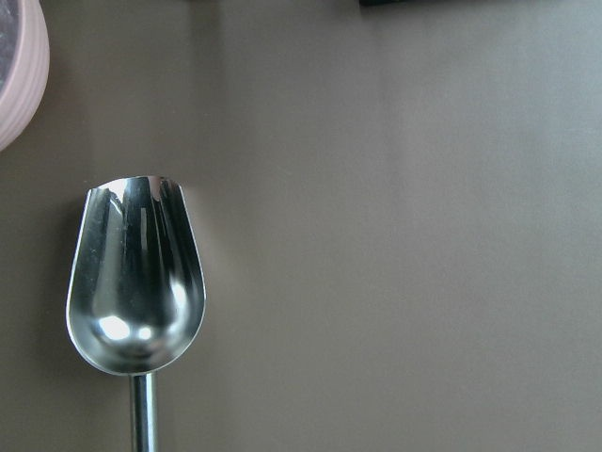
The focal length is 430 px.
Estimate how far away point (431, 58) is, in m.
0.373
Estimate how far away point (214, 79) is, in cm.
36.0
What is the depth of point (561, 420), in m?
0.375
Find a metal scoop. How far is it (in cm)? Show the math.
Position in the image: (136, 287)
Edges: (67, 301), (200, 322)
Span in the image = √((200 − 67)² + (322 − 301)²) = 135 px
Real span ≈ 9.7 cm
Depth = focal length × real span ÷ span in the image = 430 × 9.7 ÷ 135 = 30.9 cm
